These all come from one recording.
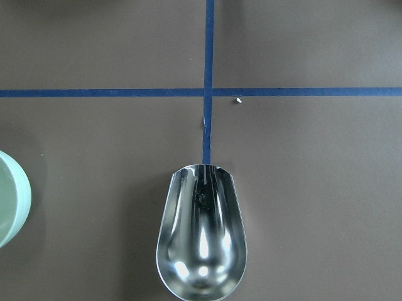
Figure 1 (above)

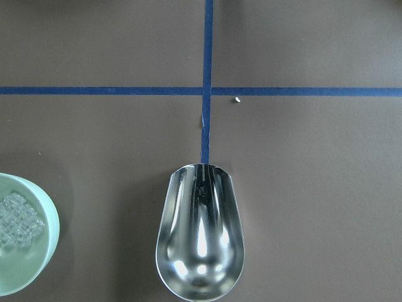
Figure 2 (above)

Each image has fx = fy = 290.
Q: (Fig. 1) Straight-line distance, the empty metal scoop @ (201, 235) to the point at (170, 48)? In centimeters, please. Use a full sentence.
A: The empty metal scoop @ (201, 235) and the point at (170, 48) sit about 23.3 centimeters from each other.
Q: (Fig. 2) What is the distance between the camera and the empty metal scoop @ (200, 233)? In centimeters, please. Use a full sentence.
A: The empty metal scoop @ (200, 233) sits 33.2 centimeters from the camera.
